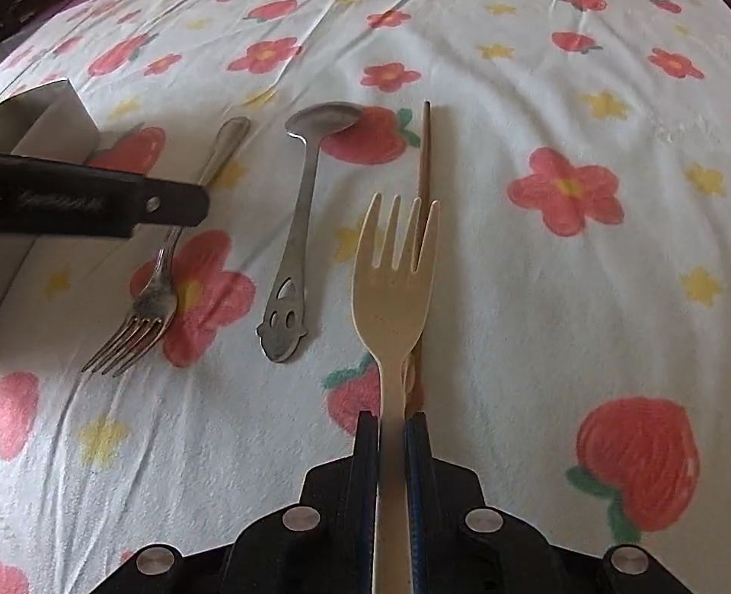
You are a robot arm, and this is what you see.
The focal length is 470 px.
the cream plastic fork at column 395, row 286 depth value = 16cm
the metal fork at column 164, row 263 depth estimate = 21cm
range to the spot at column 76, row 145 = 27cm
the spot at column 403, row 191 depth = 21cm
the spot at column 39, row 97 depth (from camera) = 28cm
